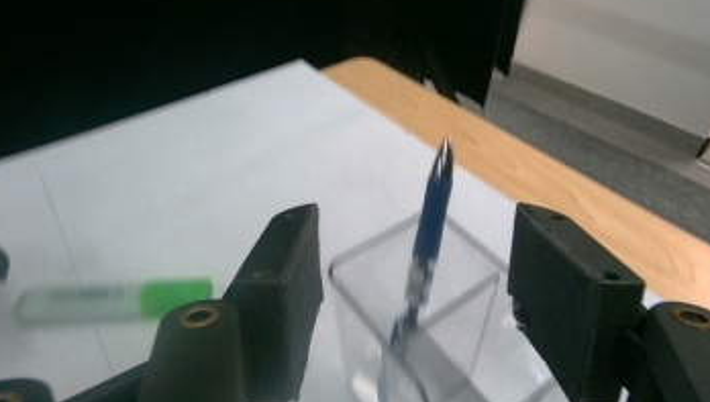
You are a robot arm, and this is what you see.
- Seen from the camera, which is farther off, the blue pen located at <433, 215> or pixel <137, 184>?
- Of the blue pen located at <433, 215> and pixel <137, 184>, the more distant from the viewpoint is pixel <137, 184>.
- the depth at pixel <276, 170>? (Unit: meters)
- The camera sees pixel <276, 170> at a depth of 0.396 m.
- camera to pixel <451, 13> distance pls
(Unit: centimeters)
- Looking through the camera, pixel <451, 13> is about 130.1 cm away.
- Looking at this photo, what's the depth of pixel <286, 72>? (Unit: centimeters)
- The camera is separated from pixel <286, 72> by 52.9 cm.
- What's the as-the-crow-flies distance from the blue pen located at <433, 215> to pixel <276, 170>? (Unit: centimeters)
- A string stretched from the blue pen located at <433, 215> to pixel <276, 170> would measure 23.0 cm.
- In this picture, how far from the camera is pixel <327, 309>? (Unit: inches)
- Pixel <327, 309> has a depth from the camera of 11.3 in.
